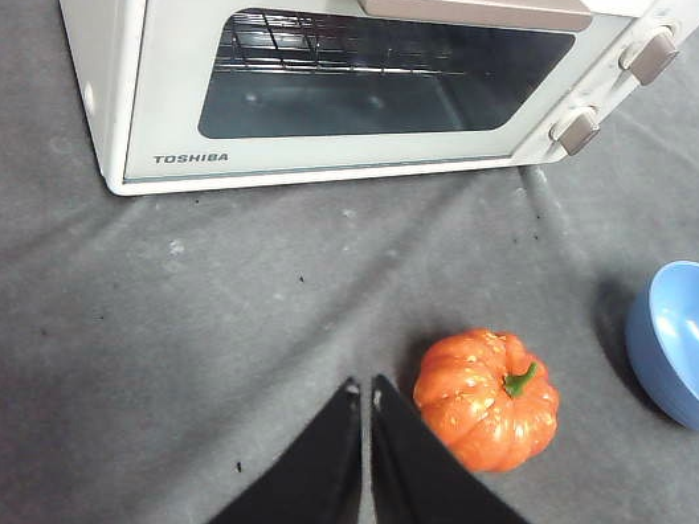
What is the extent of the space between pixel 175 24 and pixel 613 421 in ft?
1.229

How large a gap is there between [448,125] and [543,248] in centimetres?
12.7

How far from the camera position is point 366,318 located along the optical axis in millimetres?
387

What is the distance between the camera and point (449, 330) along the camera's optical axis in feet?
1.337

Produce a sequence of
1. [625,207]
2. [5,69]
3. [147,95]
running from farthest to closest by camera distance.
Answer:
[625,207]
[5,69]
[147,95]

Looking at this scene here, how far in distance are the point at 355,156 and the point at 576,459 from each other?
24.7cm

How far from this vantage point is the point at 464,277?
0.438 metres

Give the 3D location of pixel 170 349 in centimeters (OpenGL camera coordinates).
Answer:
(-9.7, -4.8, -33.0)

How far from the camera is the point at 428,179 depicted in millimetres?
475

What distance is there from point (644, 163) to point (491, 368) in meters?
0.384

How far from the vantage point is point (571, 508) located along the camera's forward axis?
37.3cm

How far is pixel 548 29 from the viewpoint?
30.3cm

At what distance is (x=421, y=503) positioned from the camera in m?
0.075

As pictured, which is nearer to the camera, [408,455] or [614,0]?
[408,455]

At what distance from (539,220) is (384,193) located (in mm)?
145

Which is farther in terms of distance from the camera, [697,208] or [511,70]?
[697,208]

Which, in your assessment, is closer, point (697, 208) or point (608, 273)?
point (608, 273)

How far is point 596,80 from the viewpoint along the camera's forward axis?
0.413m

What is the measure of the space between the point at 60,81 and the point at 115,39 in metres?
0.161

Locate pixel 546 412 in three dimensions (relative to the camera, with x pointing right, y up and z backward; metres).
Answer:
(0.112, -0.086, -0.341)

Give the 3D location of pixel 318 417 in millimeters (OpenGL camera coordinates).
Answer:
(-5, -26, -100)

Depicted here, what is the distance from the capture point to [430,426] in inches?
12.92

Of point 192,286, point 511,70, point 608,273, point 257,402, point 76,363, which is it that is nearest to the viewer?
point 76,363
